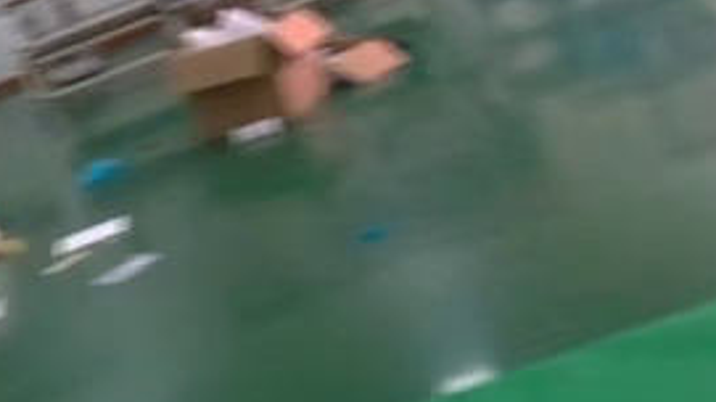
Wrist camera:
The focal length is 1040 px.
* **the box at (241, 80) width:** 0.4 meters
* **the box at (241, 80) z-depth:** 4.4 meters
